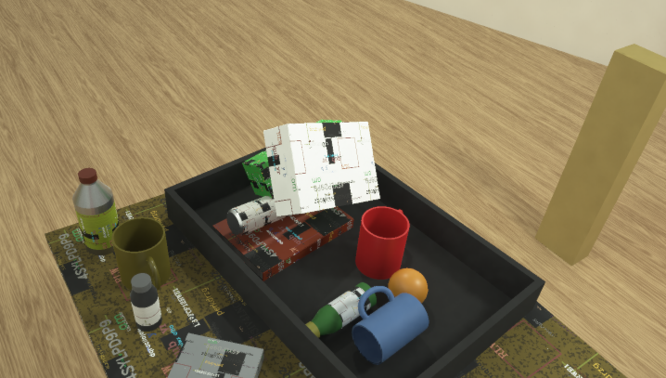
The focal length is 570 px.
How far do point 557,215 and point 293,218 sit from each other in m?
1.54

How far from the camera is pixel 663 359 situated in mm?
2022

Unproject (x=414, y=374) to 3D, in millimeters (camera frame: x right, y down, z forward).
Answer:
(129, 296, 910)

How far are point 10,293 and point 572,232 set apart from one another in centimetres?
212.8

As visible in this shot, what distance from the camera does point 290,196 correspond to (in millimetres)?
974

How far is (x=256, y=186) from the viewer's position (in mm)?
1123

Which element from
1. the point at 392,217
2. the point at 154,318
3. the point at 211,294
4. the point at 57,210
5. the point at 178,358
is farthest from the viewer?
the point at 57,210

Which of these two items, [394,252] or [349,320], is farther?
[394,252]

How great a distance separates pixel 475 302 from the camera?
1.04 metres

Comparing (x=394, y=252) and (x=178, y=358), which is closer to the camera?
(x=178, y=358)

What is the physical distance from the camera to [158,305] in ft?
3.01

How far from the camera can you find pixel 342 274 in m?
1.06

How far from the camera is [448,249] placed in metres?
1.13

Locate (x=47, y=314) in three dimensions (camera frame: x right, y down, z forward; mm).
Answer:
(-989, 434, 1952)

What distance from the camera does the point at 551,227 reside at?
2362 mm

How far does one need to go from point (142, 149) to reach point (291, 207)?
196.0cm

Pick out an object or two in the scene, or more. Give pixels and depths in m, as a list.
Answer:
- box (320, 165): 1.008 m
- mug (378, 250): 1.014 m
- book (285, 239): 1.090 m
- bottle (340, 311): 0.941 m

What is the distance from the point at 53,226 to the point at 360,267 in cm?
169.5
